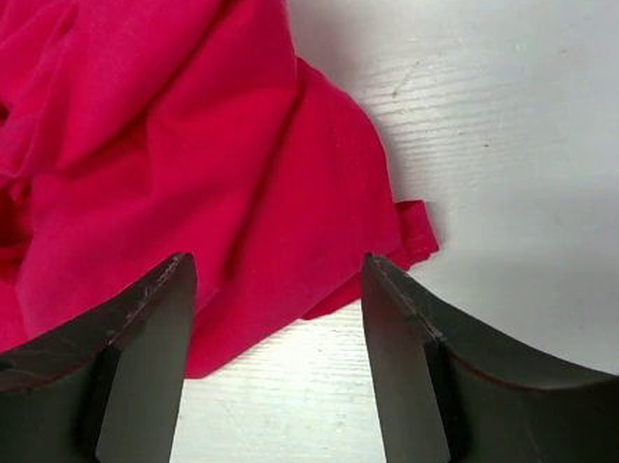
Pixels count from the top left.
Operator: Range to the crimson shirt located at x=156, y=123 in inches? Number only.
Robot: 8.4
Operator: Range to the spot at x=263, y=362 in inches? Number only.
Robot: 11.6
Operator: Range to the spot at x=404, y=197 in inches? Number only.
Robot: 10.5
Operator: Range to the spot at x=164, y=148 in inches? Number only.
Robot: 8.5
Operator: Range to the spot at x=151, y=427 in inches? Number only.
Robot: 4.1
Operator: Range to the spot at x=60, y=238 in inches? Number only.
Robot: 9.5
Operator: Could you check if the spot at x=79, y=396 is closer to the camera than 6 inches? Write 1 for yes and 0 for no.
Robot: 1
